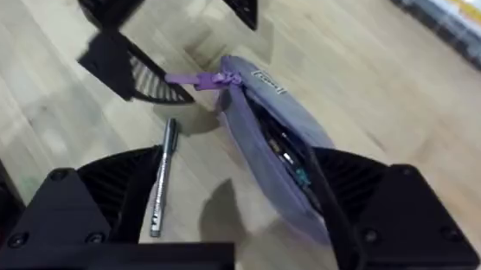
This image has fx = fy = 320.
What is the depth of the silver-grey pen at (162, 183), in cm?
38.2
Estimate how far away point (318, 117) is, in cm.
37.8
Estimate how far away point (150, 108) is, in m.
0.419
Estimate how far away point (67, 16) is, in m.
0.485
